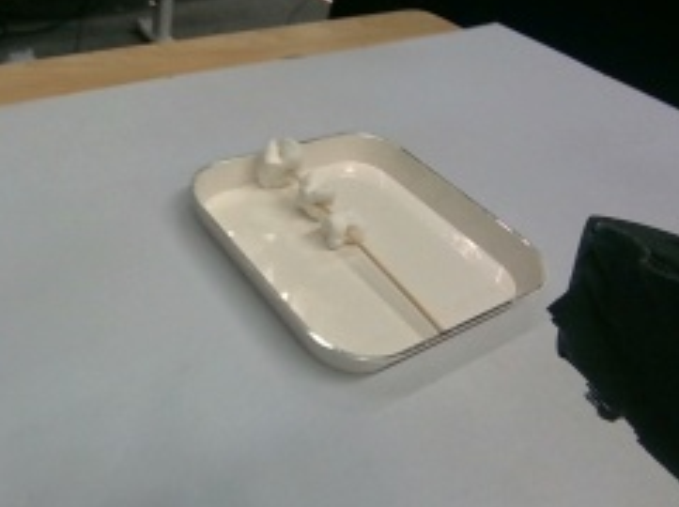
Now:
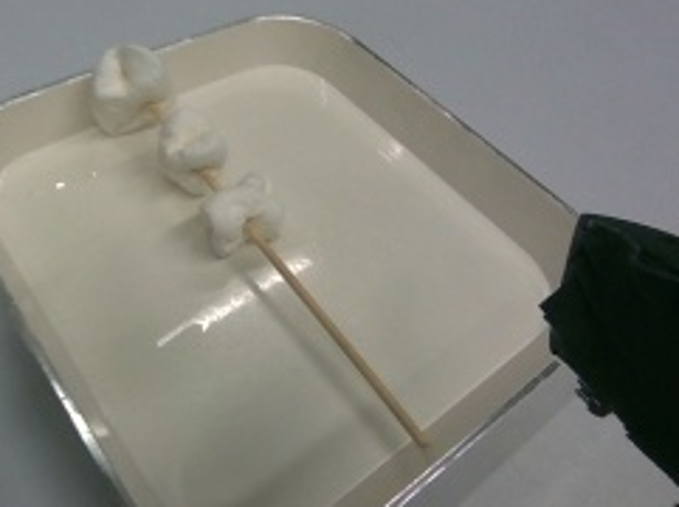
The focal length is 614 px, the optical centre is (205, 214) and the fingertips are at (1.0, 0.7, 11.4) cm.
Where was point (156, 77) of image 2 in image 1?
[298, 155]
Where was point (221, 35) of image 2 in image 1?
[326, 141]
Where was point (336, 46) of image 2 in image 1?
[394, 153]
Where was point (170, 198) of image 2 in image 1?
[301, 220]
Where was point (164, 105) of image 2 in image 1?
[298, 172]
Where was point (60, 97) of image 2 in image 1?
[242, 164]
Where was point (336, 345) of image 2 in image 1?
[399, 291]
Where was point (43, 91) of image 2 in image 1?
[235, 159]
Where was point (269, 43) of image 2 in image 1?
[352, 148]
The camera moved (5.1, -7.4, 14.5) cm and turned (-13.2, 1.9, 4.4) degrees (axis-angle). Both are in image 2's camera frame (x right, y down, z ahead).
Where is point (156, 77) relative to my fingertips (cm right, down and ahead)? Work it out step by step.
Same point in image 1: (298, 155)
Lens distortion: small
Without the rotation = (298, 155) rotated by (13.2, -1.9, -4.4) degrees = (271, 0)
Shift in x = 271 - 156 = 115 px
Pixels from centre = 271 - 205 = 66 px
Depth = (focal length * move right - pixels from centre * move ahead) / shift = (614 * 5.1 - 66 * 14.5) / 115 = (3131.4 - 957) / 115 = 2174.4 / 115 = 18.9 cm
Right of the camera = (x - centre x) * depth / focal length = (156 - 205) * 18.9 / 614 = -1.5 cm
Down from the camera = (y - centre y) * depth / focal length = (77 - 214) * 18.9 / 614 = -4.2 cm
Offset = (right, down, depth) - fingertips = (-1.5, -4.2, 18.9) - (1.0, 0.7, 11.4) = (-2.5, -4.9, 7.5) cm
Would the fingertips close on that exact spot? no
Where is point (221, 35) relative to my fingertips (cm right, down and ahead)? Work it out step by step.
Same point in image 1: (326, 141)
Lens distortion: small
Without the rotation = (326, 141) rotated by (13.2, -1.9, -4.4) degrees = (299, -17)
Shift in x = 299 - 221 = 78 px
Pixels from centre = 299 - 205 = 94 px
Depth = (focal length * move right - pixels from centre * move ahead) / shift = (614 * 5.1 - 94 * 14.5) / 78 = (3131.4 - 1363) / 78 = 1768.4 / 78 = 22.7 cm
Right of the camera = (x - centre x) * depth / focal length = (221 - 205) * 22.7 / 614 = 0.6 cm
Down from the camera = (y - centre y) * depth / focal length = (35 - 214) * 22.7 / 614 = -6.6 cm
Offset = (right, down, depth) - fingertips = (0.6, -6.6, 22.7) - (1.0, 0.7, 11.4) = (-0.4, -7.3, 11.3) cm
Would the fingertips close on that exact spot? no
